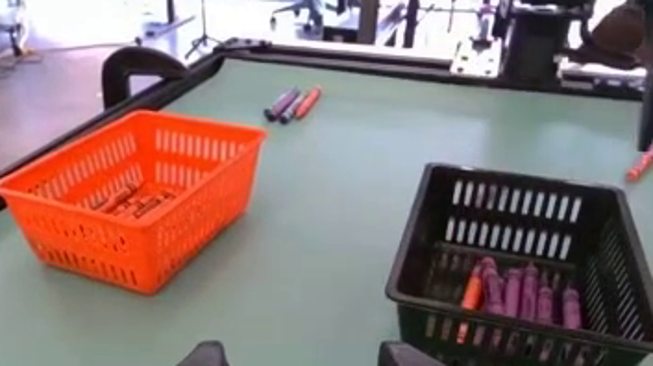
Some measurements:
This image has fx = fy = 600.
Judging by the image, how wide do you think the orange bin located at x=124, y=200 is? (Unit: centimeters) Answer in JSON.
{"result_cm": 17.5}
